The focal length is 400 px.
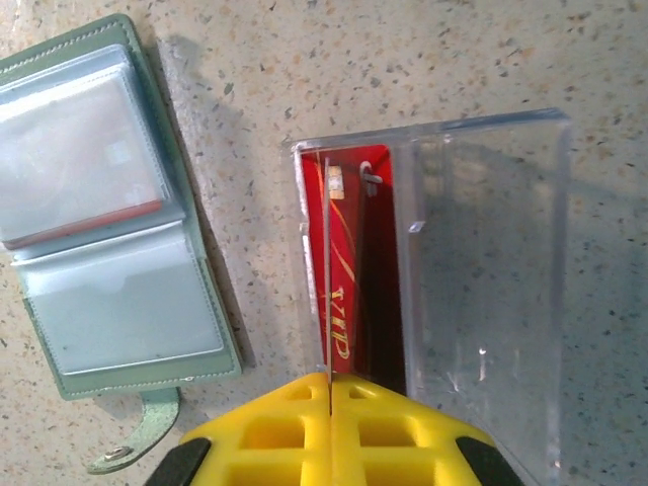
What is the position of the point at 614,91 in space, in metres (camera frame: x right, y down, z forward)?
(0.099, -0.053, 0.135)

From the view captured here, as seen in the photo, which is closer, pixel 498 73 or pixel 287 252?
pixel 498 73

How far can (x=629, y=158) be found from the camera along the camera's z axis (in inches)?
5.46

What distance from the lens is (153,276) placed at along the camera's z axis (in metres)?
0.177

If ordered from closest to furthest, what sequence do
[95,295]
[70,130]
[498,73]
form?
[498,73], [70,130], [95,295]

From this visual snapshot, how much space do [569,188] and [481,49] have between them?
2.36 inches

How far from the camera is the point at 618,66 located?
13.3cm

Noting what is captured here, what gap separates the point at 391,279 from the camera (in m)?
0.110

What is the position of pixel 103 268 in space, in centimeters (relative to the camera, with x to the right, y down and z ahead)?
(-10.1, 1.0, 18.0)

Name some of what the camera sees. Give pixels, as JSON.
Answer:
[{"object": "clear stand", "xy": [486, 253]}, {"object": "red card", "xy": [342, 289]}]

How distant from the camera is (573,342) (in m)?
0.158

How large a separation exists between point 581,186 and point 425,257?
62mm

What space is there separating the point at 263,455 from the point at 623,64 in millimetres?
161

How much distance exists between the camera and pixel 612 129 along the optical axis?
13.8cm

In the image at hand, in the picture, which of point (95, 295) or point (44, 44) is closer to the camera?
point (44, 44)

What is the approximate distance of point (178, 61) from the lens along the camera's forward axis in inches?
6.24

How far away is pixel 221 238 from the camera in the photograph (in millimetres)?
174

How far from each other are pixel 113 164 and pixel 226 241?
0.055 meters
